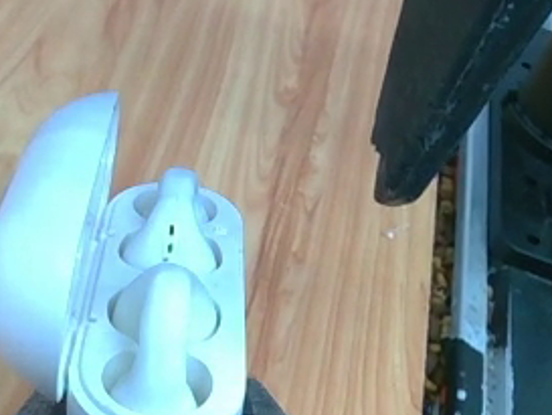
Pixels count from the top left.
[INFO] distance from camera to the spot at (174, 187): 139 mm
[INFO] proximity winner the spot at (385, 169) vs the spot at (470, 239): the spot at (385, 169)
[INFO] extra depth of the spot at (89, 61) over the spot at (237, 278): 252 mm
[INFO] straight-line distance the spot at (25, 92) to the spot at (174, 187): 240 mm
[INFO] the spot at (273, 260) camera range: 333 mm
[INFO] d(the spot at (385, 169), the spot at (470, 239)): 244 mm
